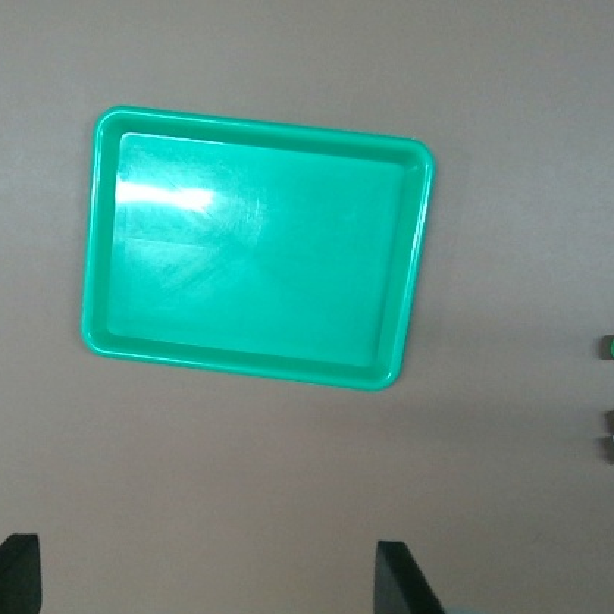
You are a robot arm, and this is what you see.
the green tray seen at [254, 248] est. width (cm): 33.3
